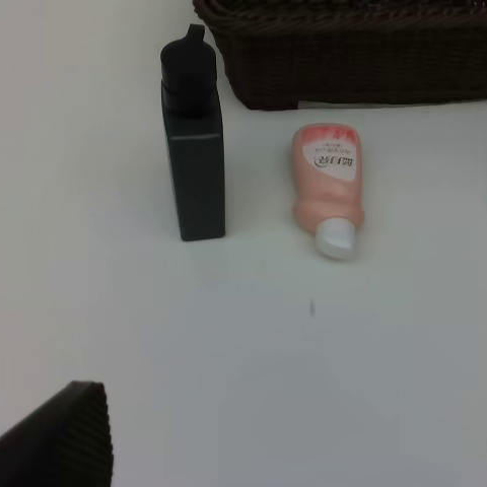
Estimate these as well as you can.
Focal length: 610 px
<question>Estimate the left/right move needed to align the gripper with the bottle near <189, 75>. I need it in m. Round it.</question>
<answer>0.06 meters left</answer>
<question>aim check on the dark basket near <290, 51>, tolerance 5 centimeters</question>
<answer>Yes</answer>
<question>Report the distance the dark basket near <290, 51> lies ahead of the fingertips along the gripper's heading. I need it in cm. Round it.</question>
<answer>About 39 centimeters</answer>
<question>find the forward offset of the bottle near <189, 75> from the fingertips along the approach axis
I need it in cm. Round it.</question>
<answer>About 26 centimeters</answer>
